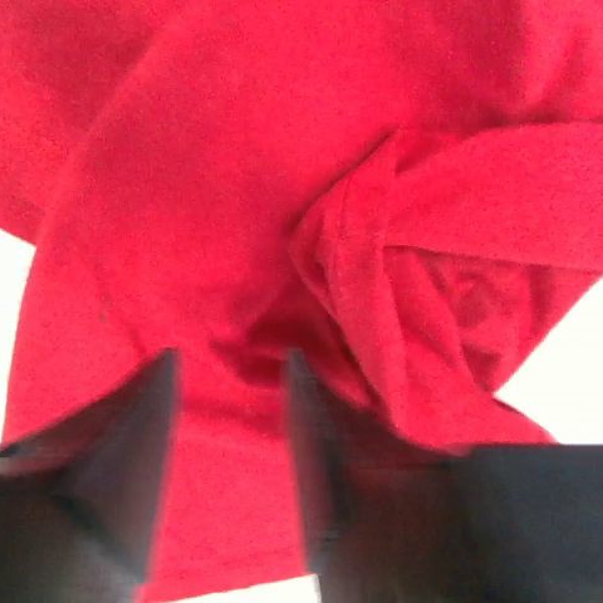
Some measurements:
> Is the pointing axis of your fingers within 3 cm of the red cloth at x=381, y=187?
no
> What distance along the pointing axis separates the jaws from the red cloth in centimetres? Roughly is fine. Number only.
6
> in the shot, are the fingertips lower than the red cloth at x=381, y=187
yes
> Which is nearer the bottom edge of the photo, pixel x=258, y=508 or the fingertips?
pixel x=258, y=508
